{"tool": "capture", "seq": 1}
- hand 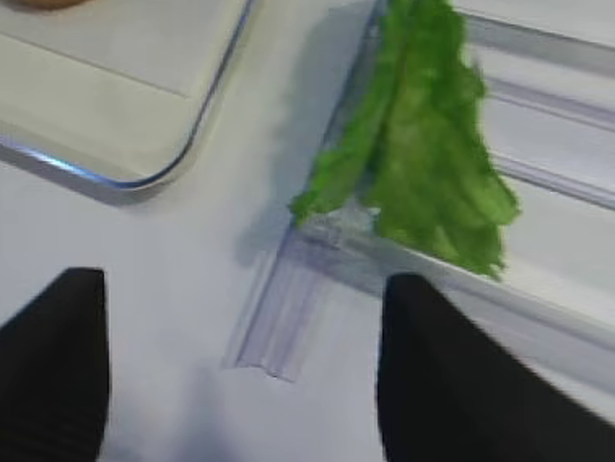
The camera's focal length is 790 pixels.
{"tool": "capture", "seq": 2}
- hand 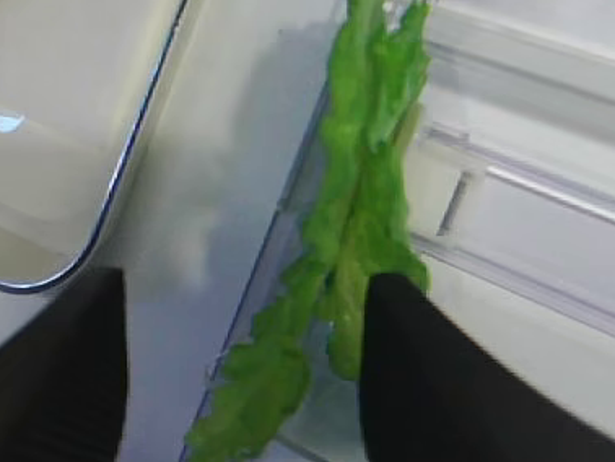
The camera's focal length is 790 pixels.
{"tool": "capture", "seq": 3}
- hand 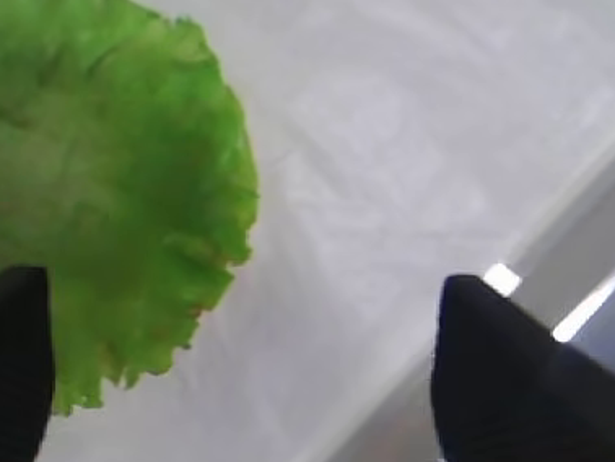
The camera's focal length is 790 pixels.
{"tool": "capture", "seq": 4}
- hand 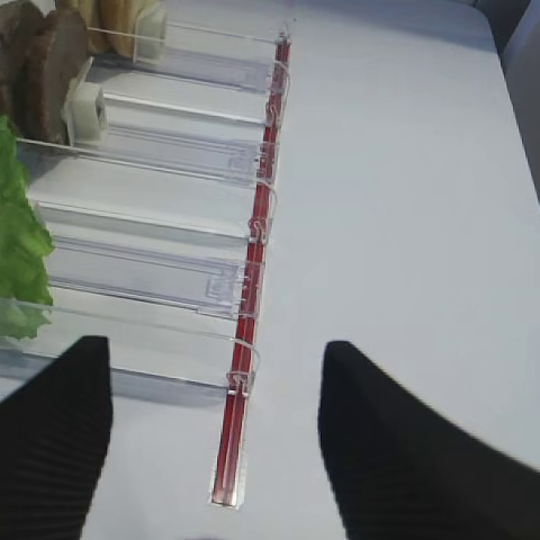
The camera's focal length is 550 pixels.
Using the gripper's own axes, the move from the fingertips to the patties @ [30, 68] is 107 millimeters to the left, 50 millimeters up and 226 millimeters forward.
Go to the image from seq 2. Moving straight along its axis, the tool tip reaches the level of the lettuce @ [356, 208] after 27 millimeters.
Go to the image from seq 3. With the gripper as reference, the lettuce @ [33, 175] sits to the left.
